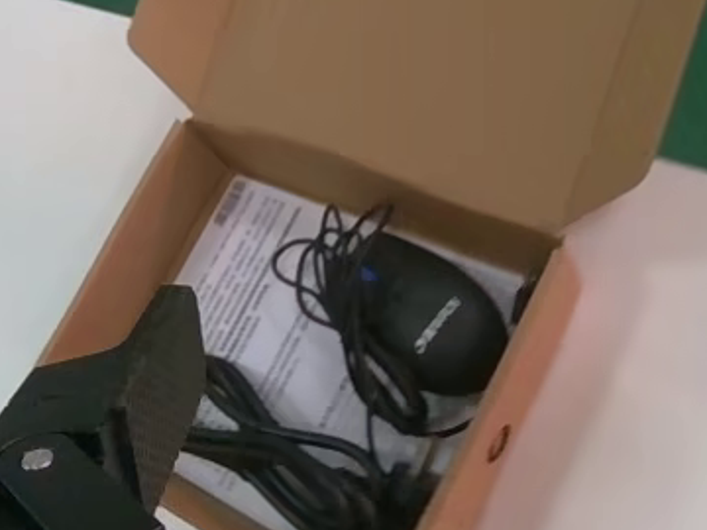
[INFO] viewer distance to pixel [696, 476]: 37.8 cm
[INFO] pixel [118, 450] camera depth: 11.5 cm
[INFO] farther target (pixel [0, 126], pixel [336, 152]): Pixel [0, 126]
[INFO] pixel [535, 154] z distance from camera: 38.2 cm
[INFO] pixel [472, 364] camera depth: 41.0 cm
[INFO] depth to pixel [150, 187]: 50.1 cm
